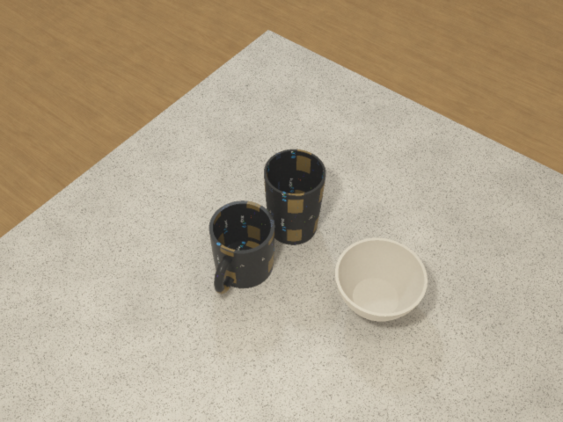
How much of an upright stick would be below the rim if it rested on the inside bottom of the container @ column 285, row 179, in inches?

4 inches

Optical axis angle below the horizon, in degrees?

52 deg

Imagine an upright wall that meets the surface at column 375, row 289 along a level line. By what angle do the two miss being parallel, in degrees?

90 deg

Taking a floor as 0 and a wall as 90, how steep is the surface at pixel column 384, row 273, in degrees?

58 deg

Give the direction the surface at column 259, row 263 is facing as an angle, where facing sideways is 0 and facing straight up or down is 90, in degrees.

1 deg

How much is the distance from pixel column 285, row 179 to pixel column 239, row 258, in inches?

5 inches

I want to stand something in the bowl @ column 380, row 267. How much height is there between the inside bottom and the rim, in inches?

2 inches

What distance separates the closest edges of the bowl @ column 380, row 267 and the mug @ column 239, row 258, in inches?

3 inches

